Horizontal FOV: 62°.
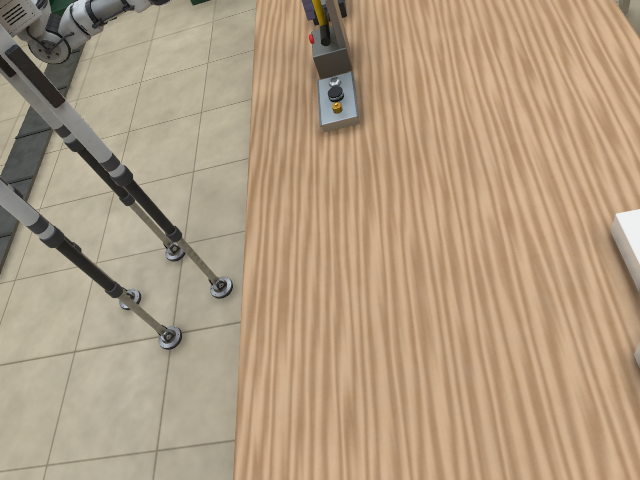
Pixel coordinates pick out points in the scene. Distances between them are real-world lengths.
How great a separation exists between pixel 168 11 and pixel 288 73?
100.16 inches

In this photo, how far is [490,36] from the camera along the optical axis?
1469 millimetres

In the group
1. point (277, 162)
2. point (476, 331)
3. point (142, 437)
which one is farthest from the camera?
point (142, 437)

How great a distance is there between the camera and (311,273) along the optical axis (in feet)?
3.883

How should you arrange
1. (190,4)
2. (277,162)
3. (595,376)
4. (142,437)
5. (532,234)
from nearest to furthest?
1. (595,376)
2. (532,234)
3. (277,162)
4. (142,437)
5. (190,4)

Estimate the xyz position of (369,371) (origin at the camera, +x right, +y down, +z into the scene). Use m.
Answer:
(0.095, 0.252, 1.017)

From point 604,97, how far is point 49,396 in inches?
86.03

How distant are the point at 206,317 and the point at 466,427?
55.75 inches

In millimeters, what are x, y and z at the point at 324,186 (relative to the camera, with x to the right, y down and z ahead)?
(11, -133, 1322)

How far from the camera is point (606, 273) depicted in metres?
0.998

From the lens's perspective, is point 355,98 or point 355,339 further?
point 355,98

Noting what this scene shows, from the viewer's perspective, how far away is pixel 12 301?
2499 millimetres

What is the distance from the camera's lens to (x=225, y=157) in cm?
266.4

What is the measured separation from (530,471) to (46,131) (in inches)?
128.51

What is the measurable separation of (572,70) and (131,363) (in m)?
1.831

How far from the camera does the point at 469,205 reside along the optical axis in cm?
117.0

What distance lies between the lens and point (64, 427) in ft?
6.657

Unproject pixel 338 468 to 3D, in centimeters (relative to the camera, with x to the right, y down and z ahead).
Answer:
(3.2, 40.1, 93.2)

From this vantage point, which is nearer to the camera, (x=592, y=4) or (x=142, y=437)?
(x=592, y=4)

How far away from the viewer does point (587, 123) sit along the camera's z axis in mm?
1208

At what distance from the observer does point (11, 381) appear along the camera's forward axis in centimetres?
222.8

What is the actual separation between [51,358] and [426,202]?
181.5 centimetres

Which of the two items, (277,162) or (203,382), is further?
(203,382)
